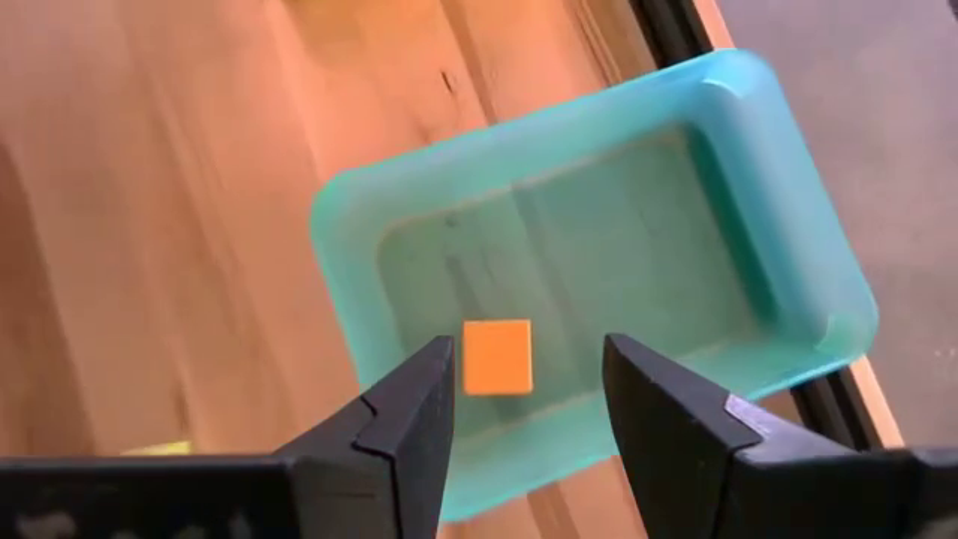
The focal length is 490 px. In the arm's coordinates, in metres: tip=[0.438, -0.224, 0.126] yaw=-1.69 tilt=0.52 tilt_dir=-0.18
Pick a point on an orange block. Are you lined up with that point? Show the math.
Orange block: pixel (497, 339)
Going straight down, the gripper lands at: (505, 353)
Error right in the picture ~ -0.003 m
Error up in the picture ~ 0.006 m
Picture right, in the arm's axes = (cos(yaw), sin(yaw)) = (cos(-1.69), sin(-1.69)) = (-0.119, -0.993)
Picture up, in the arm's axes = (-sin(yaw), cos(yaw)) = (0.993, -0.119)
Move = error right * picture right + error up * picture up = -0.003 * (-0.119, -0.993) + 0.006 * (0.993, -0.119) = (0.006, 0.002) m
Goal = tip + move = (0.438, -0.224) + (0.006, 0.002) = (0.444, -0.222) m
Length of the move = sqrt(0.006**2 + 0.002**2) = 0.006 m
Lined up (within 0.02 m)? 0.006 < 0.02, so yes
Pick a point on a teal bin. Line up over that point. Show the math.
Teal bin: pixel (623, 214)
Going straight down, the gripper lands at: (505, 353)
Error right in the picture ~ 0.062 m
Error up in the picture ~ 0.070 m
Picture right, in the arm's axes = (cos(yaw), sin(yaw)) = (cos(-1.69), sin(-1.69)) = (-0.119, -0.993)
Picture up, in the arm's axes = (-sin(yaw), cos(yaw)) = (0.993, -0.119)
Move = error right * picture right + error up * picture up = 0.062 * (-0.119, -0.993) + 0.070 * (0.993, -0.119) = (0.062, -0.070) m
Goal = tip + move = (0.438, -0.224) + (0.062, -0.070) = (0.500, -0.294) m
Length of the move = sqrt(0.062**2 + (-0.070)**2) = 0.094 m
Already lined up (within 0.02 m)? 0.094 >= 0.02, so no
